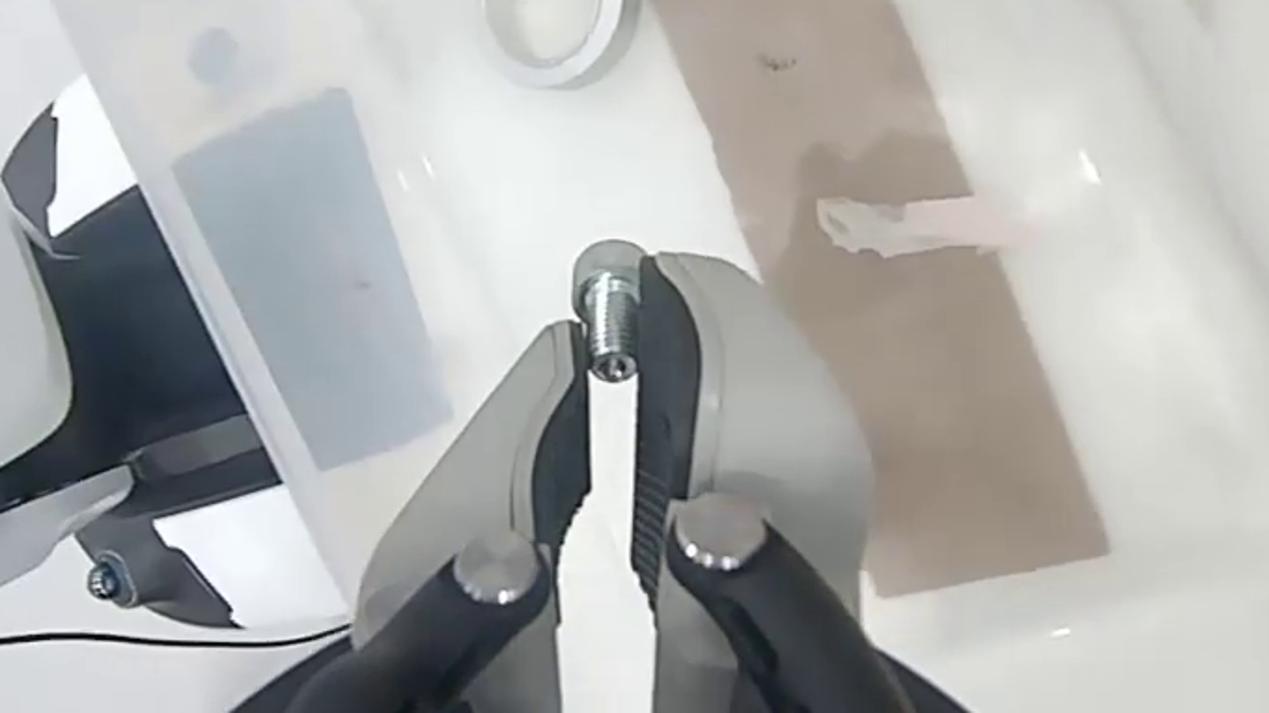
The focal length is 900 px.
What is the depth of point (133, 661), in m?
1.555
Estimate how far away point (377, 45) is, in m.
0.288
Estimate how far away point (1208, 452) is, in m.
0.215
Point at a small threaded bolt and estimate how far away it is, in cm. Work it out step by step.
Position in the image: (611, 269)
Edge pixels: (602, 379), (609, 241)
Apparent size = √((609 − 602)² + (379 − 241)²) = 138 px
Real size ≈ 1.9 cm
Depth = focal length × real size ÷ apparent size = 900 × 1.9 ÷ 138 = 12.4 cm
